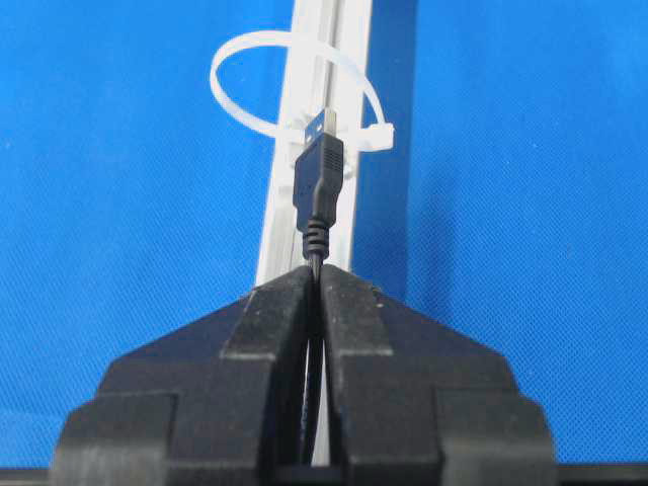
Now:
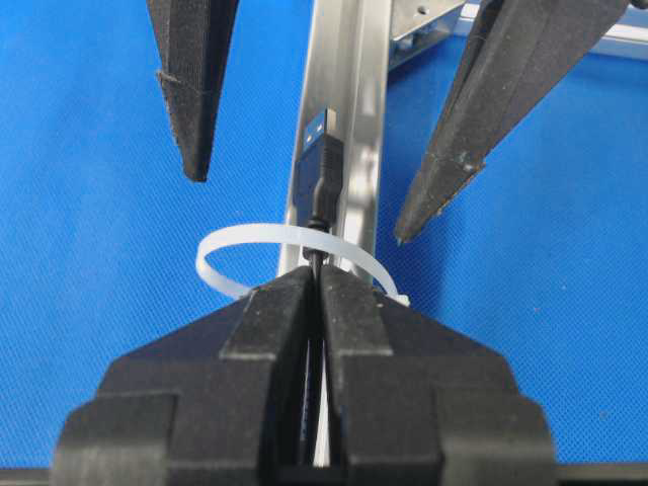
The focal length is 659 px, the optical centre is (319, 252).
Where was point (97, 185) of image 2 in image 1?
[119, 58]
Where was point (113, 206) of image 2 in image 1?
[134, 75]
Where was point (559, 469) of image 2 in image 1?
on the gripper
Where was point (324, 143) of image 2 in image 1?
moved
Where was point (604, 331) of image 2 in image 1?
[569, 181]
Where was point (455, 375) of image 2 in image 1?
on the gripper
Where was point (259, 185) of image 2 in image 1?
[263, 59]
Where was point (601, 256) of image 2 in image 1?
[568, 120]
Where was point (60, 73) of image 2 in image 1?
out of view
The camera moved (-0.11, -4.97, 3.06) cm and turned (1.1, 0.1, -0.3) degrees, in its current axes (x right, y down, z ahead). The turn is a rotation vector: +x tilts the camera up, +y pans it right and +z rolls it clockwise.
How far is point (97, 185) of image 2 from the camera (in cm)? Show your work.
Match in image 1: (119, 58)
Lens distortion: small
With the camera's turn undone = (119, 58) rotated by (-1.1, -0.1, 0.3) degrees = (120, 71)
Shift in y = 71 - 185 = -114 px
Pixels from centre = 71 - 252 = -181 px
Depth = (focal length * move down - pixels from centre * move ahead) / shift = (659 * (-4.97) - (-181) * 3.06) / (-114) = (-3275.23 - (-553.86)) / (-114) = -2721.37 / (-114) = 23.9 cm
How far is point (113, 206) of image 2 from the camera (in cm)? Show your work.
Match in image 1: (134, 75)
Lens distortion: small
With the camera's turn undone = (134, 75) rotated by (-1.1, -0.1, 0.3) degrees = (135, 87)
Shift in y = 87 - 206 = -119 px
Pixels from centre = 87 - 252 = -165 px
Depth = (focal length * move down - pixels from centre * move ahead) / shift = (659 * (-4.97) - (-165) * 3.06) / (-119) = (-3275.23 - (-504.9)) / (-119) = -2770.33 / (-119) = 23.3 cm
